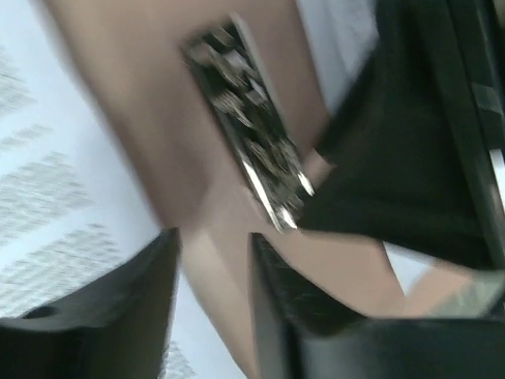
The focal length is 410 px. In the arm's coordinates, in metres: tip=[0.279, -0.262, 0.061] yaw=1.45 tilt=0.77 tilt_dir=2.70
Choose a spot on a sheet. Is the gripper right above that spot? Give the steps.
Sheet: at (24, 205)
Spot straight below the gripper: (188, 214)
Gap right in the image ≈ -0.071 m
Gap up in the image ≈ 0.007 m
Image right, in the arm's axes = (cos(yaw), sin(yaw)) = (cos(1.45), sin(1.45)) = (0.121, 0.993)
Image up, in the arm's axes = (-sin(yaw), cos(yaw)) = (-0.993, 0.121)
Move = gap right × image right + gap up × image up = -0.071 × (0.121, 0.993) + 0.007 × (-0.993, 0.121) = (-0.016, -0.070) m
Goal = tip + move = (0.279, -0.262) + (-0.016, -0.070) = (0.263, -0.332) m
Length of the move = √((-0.016)² + (-0.070)²) = 0.072 m
Lined up (within 0.02 m)? 0.072 ≥ 0.02, so no
